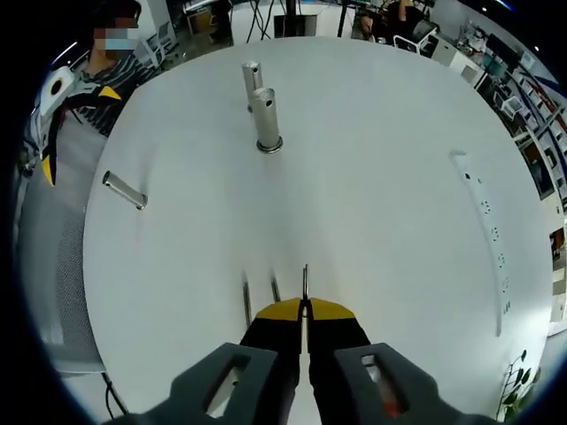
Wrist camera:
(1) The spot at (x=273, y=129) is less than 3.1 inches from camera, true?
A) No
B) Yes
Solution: A
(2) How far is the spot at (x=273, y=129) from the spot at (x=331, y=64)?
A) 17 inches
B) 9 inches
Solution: B
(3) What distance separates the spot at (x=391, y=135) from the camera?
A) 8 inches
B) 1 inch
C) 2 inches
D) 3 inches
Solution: A
